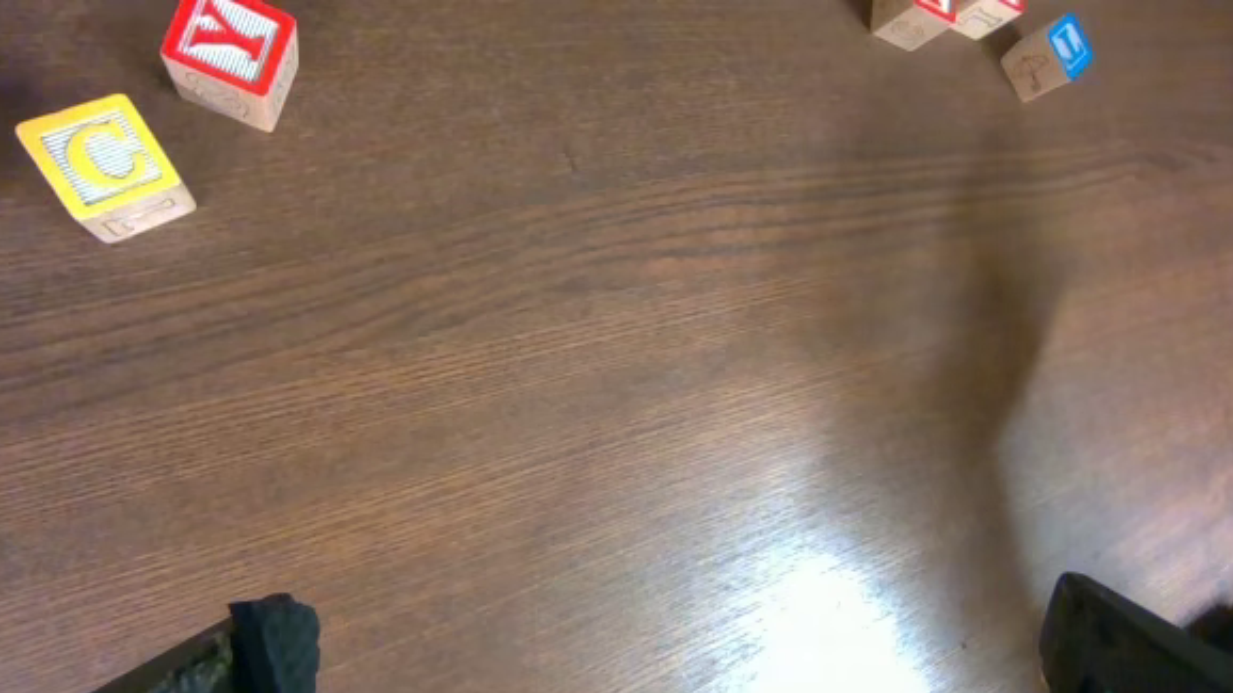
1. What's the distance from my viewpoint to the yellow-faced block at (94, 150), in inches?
Approximately 8.0 in.
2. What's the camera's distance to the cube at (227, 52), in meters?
Depth: 0.217 m.
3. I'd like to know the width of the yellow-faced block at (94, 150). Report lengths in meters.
My estimate is 0.030 m.
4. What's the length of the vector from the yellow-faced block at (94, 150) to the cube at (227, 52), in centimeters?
Roughly 4.9 cm in a straight line.
